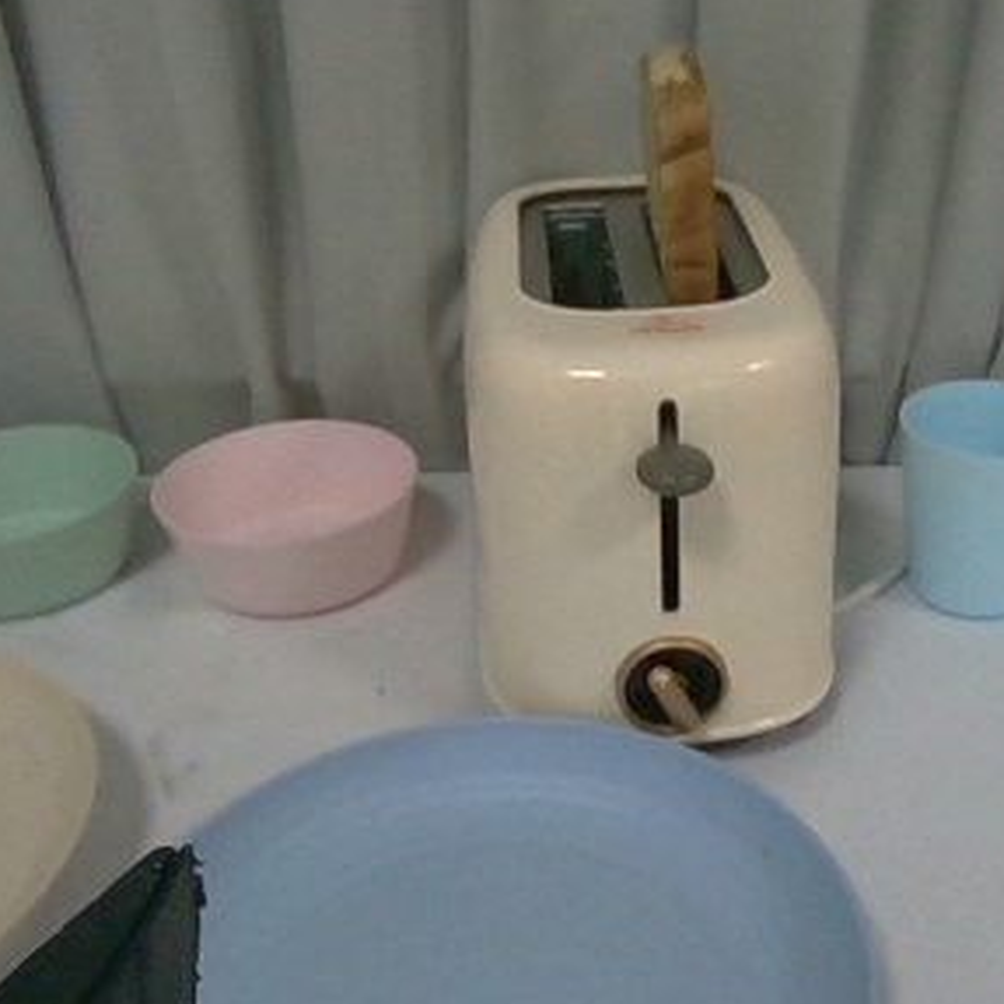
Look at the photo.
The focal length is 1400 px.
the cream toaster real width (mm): 124
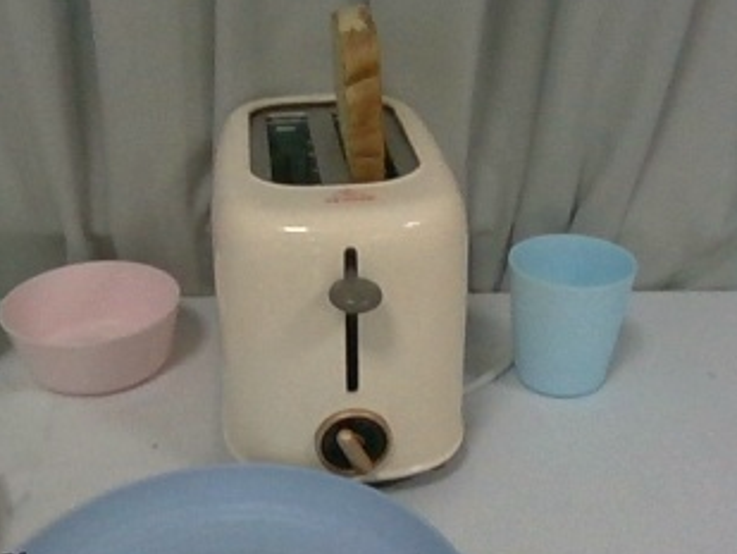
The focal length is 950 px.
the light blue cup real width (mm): 64
